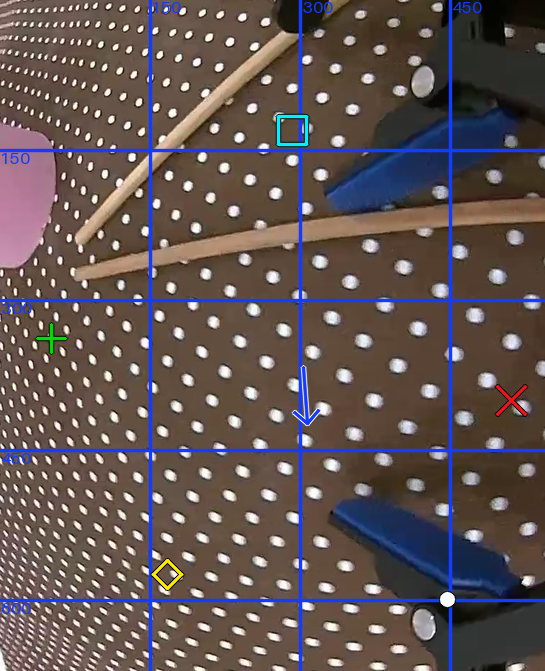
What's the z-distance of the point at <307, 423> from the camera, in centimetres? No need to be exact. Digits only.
13
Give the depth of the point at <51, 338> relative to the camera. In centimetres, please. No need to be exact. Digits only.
20
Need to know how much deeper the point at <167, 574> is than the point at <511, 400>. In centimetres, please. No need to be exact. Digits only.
6
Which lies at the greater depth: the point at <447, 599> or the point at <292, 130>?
point at <292, 130>
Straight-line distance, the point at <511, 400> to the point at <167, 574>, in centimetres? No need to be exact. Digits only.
15
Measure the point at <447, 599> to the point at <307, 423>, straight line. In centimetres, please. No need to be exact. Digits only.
7
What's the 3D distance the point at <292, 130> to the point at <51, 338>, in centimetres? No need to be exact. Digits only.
15
